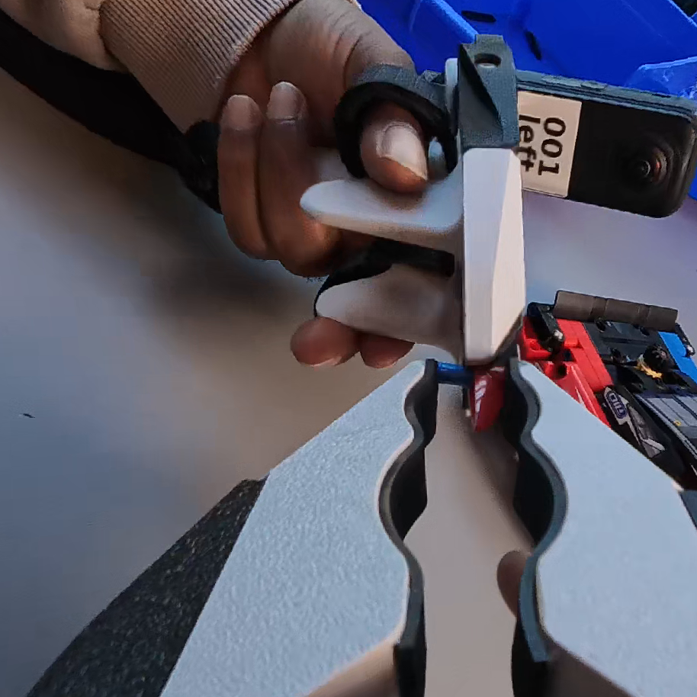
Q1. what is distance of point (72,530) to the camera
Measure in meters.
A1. 0.184

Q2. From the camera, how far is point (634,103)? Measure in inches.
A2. 9.1

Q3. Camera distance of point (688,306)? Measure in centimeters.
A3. 42.8

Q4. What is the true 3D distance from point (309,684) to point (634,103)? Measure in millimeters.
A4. 241

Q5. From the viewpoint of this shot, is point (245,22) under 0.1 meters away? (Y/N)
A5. N.

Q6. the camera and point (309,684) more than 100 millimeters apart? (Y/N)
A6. N.

